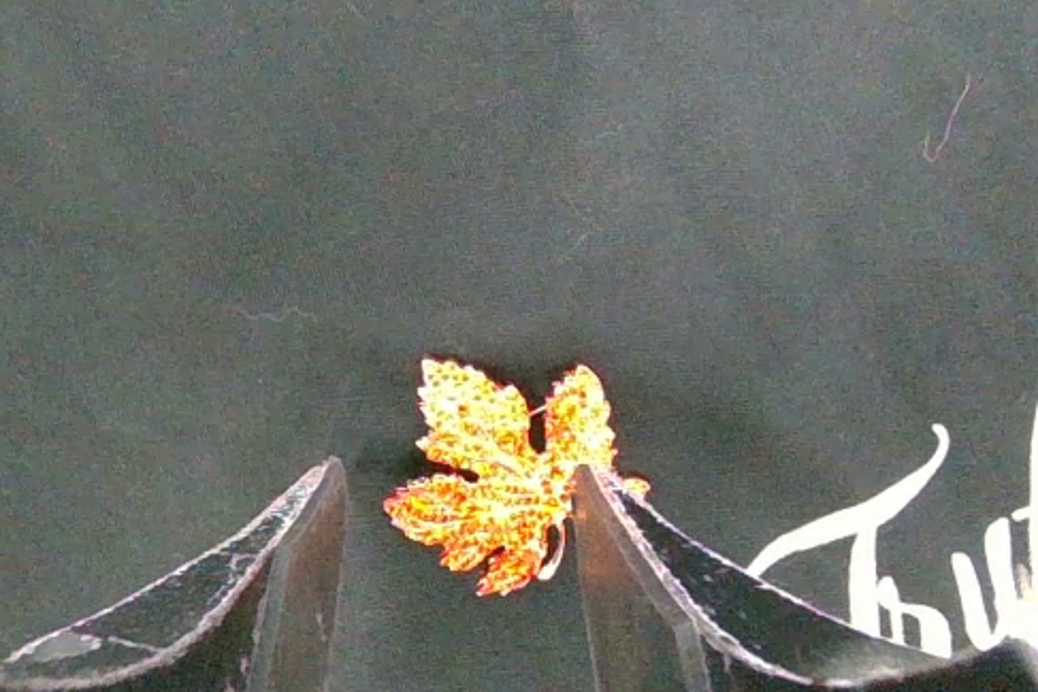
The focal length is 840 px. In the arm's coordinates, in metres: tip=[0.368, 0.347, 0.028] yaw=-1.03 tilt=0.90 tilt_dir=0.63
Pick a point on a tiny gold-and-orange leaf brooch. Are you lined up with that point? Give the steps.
Tiny gold-and-orange leaf brooch: at (497, 518)
Spot straight below the gripper: (463, 486)
Offset right in the picture ≈ 0.006 m
Offset up in the picture ≈ -0.006 m
Picture right, in the arm's axes = (cos(yaw), sin(yaw)) = (cos(-1.03), sin(-1.03)) = (0.515, -0.857)
Picture up, in the arm's axes = (-sin(yaw), cos(yaw)) = (0.857, 0.515)
Move = offset right × picture right + offset up × picture up = 0.006 × (0.515, -0.857) + (-0.006) × (0.857, 0.515) = (-0.002, -0.008) m
New position = tip + move = (0.368, 0.347) + (-0.002, -0.008) = (0.366, 0.339) m
Distance to move = √((-0.002)² + (-0.008)²) = 0.008 m
Lined up (within 0.02 m)? 0.008 < 0.02, so yes
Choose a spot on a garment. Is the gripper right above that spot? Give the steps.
Garment: at (180, 147)
Spot straight below the gripper: (463, 486)
Offset right in the picture ≈ -0.056 m
Offset up in the picture ≈ 0.065 m
Picture right, in the arm's axes = (cos(yaw), sin(yaw)) = (cos(-1.03), sin(-1.03)) = (0.515, -0.857)
Picture up, in the arm's axes = (-sin(yaw), cos(yaw)) = (0.857, 0.515)
Move = offset right × picture right + offset up × picture up = -0.056 × (0.515, -0.857) + 0.065 × (0.857, 0.515) = (0.027, 0.081) m
New position = tip + move = (0.368, 0.347) + (0.027, 0.081) = (0.395, 0.428) m
Distance to move = √(0.027² + 0.081²) = 0.085 m
Lined up (within 0.02 m)? 0.085 ≥ 0.02, so no
